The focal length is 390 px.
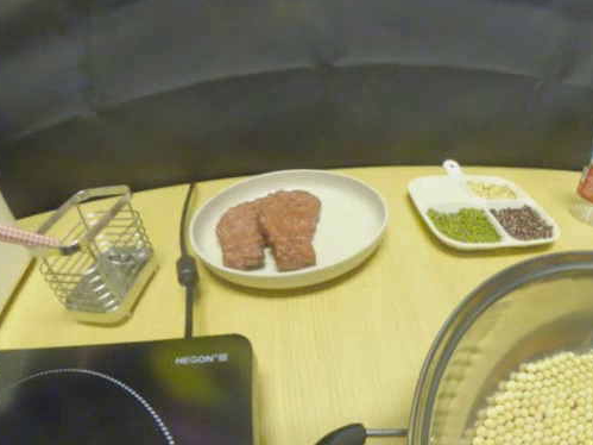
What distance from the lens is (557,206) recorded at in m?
0.465

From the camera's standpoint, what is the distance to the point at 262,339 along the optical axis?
1.029ft

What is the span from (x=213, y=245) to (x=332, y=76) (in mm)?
306

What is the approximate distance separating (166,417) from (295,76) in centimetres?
48.0

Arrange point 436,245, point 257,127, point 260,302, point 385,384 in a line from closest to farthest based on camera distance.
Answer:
point 385,384 < point 260,302 < point 436,245 < point 257,127

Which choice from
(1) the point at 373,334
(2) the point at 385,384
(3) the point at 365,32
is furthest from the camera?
(3) the point at 365,32

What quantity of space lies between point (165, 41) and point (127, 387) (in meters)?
0.474

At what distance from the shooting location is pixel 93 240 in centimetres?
30.0

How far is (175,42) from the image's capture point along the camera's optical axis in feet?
1.484

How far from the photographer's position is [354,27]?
45.8 cm

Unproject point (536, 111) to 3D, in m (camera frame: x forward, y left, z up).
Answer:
(0.511, -0.372, 0.230)

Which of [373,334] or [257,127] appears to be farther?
[257,127]

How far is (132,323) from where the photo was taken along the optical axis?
1.134ft

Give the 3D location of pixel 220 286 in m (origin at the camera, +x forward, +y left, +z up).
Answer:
(0.382, 0.079, -0.071)

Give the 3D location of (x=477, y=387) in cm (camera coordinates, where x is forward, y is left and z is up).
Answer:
(17.7, -10.1, -10.3)

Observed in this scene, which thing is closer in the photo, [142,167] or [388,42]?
[388,42]

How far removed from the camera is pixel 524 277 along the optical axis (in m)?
0.187

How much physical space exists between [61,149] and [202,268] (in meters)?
0.366

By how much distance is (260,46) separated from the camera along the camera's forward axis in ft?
1.549

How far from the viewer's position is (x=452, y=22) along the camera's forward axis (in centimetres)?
44.2

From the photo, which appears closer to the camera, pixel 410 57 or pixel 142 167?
pixel 410 57

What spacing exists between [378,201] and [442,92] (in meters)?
0.234

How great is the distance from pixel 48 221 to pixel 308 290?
277mm
